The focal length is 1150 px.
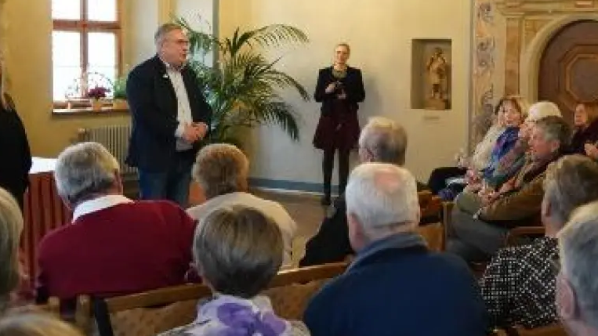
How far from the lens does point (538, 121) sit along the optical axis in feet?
19.8

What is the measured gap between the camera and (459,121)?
1119 cm

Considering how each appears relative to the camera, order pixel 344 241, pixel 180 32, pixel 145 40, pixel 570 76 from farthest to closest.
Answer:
pixel 145 40, pixel 570 76, pixel 180 32, pixel 344 241

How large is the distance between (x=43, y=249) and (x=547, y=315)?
1.55m

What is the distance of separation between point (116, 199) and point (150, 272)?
0.93 feet

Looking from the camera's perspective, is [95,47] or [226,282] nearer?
[226,282]

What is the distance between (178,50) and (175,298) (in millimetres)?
3588

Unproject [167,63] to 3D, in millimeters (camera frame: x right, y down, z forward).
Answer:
(-758, -604, 6683)

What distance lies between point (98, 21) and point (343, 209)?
26.8ft

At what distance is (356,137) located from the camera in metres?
11.3

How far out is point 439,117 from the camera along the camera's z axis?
11.3m

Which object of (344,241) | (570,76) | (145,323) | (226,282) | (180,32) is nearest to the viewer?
(226,282)

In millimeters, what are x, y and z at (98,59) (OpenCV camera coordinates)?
(-2114, -1138, 12244)

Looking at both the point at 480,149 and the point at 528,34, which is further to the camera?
the point at 528,34

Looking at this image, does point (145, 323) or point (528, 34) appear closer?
point (145, 323)

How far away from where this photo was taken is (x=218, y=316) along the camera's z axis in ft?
8.01

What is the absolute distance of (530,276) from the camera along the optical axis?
3251 mm

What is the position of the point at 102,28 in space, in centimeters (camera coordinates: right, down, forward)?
(-207, -147, 1225)

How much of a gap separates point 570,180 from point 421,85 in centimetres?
818

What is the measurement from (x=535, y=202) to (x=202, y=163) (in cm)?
217

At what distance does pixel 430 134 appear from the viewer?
11.4m

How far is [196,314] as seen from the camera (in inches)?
128

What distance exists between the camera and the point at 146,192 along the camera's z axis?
6.63 m
